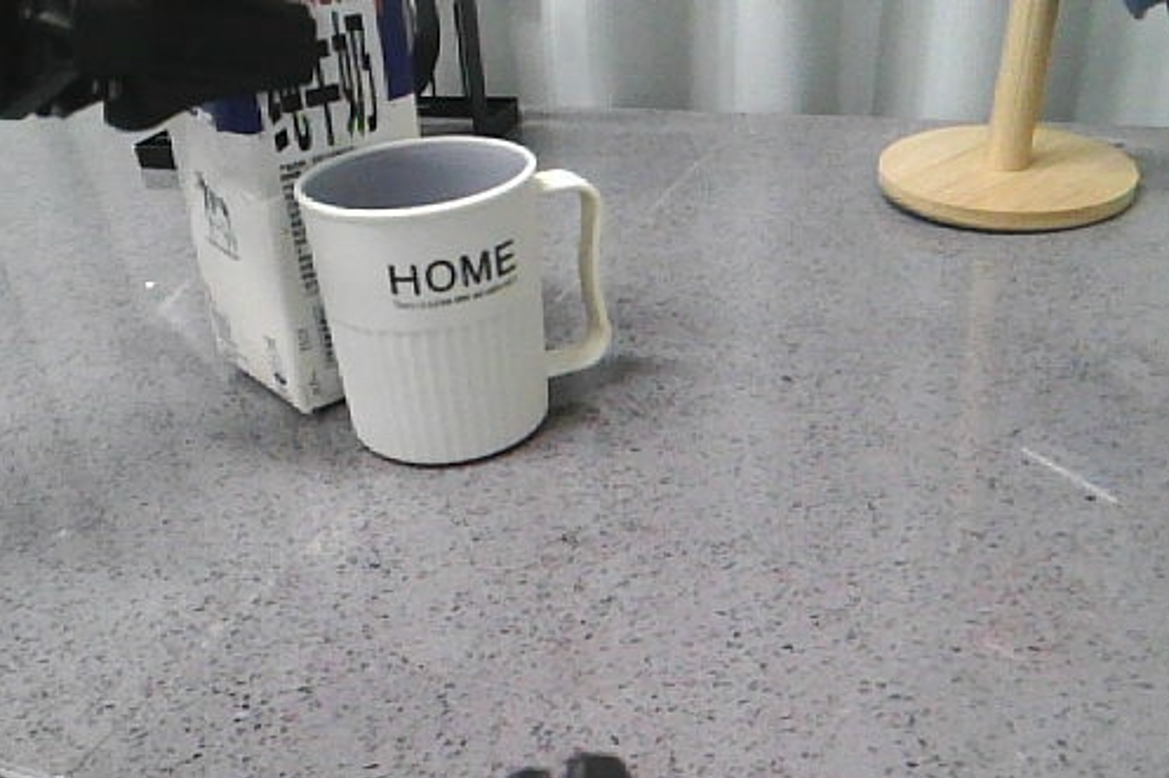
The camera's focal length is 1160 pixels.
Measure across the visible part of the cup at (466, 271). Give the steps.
Real span ≈ 11.3 cm
Edge pixels: (434, 140), (508, 444)
Span in the image = √((508 − 434)² + (444 − 140)²) = 313 px
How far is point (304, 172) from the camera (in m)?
0.396
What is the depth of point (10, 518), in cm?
41.8
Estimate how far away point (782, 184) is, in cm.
64.1
